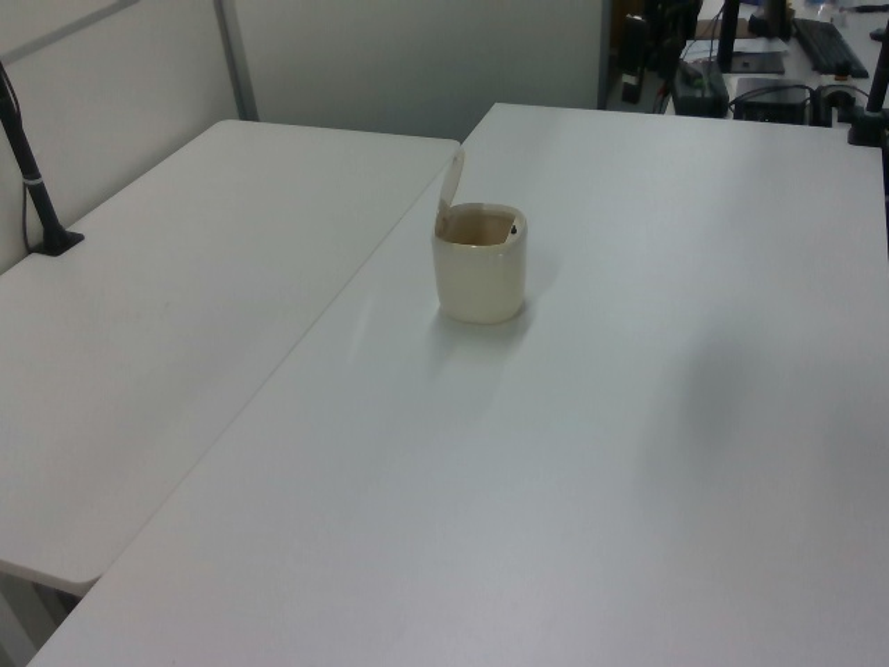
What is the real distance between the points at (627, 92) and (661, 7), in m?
0.099
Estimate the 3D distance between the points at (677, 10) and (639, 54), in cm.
8.4
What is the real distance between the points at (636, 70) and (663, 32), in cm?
5.4
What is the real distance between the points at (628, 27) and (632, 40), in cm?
1.6
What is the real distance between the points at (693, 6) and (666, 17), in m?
0.073
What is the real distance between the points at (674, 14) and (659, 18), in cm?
3.8
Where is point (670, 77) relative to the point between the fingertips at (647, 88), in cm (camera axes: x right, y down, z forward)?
3.3, -2.0, 2.2
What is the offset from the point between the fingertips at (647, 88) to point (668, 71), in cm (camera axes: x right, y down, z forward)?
3.1, -2.6, 1.9
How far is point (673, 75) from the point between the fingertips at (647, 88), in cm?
4.5
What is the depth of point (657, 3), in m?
0.940
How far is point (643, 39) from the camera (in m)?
0.941
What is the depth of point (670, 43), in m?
1.040
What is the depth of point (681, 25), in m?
0.986
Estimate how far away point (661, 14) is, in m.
0.953
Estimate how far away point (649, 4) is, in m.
0.945
